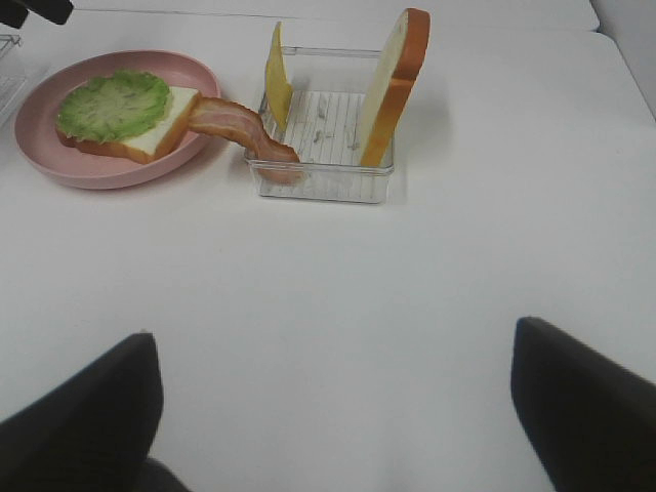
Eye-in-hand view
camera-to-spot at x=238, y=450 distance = 33 cm
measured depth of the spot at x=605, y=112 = 54 cm
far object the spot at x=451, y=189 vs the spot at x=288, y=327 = the spot at x=451, y=189
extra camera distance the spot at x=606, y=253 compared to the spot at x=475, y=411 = 8 cm
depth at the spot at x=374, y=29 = 66 cm
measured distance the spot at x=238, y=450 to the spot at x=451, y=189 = 29 cm
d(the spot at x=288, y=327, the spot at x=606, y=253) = 27 cm
